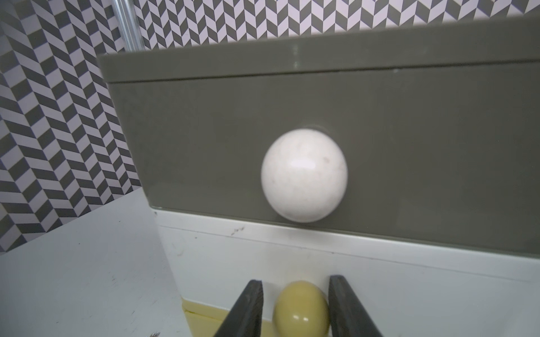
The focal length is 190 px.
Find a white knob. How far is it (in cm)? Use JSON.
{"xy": [304, 165], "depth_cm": 5.8}
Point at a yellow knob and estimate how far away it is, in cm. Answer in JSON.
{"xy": [301, 318], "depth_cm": 8.1}
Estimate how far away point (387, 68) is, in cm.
6.1
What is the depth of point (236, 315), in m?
0.066
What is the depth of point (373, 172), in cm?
7.3
